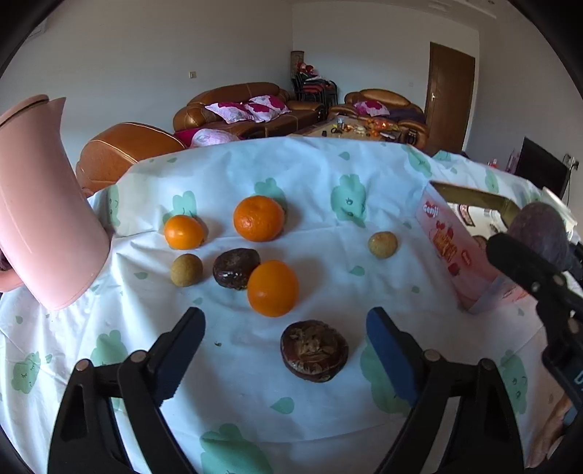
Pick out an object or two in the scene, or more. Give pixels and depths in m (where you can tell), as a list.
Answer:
- pink kettle (39, 218)
- dark wrinkled fruit (314, 350): 0.116 m

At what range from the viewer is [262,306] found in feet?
0.465

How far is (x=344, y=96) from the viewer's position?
11.129ft

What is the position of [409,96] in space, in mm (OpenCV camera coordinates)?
(2256, -2766, 2846)

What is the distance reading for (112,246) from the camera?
20.5 cm

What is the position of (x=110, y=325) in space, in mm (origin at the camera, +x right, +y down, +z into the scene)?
(-146, 63, 137)

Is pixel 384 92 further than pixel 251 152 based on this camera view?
Yes

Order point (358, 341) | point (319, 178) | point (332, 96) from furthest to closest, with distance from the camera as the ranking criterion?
point (332, 96)
point (319, 178)
point (358, 341)

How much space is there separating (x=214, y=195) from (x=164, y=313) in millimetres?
133

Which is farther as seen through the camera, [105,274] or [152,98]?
[152,98]

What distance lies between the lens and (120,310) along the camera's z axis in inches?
5.81

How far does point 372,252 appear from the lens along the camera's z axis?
19.1 cm

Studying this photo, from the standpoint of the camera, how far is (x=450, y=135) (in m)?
2.921

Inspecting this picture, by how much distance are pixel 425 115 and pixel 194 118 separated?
3858mm

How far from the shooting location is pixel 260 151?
0.238 meters

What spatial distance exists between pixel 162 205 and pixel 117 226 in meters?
0.078

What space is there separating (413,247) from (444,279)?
0.157ft

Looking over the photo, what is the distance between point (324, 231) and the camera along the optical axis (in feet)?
0.728
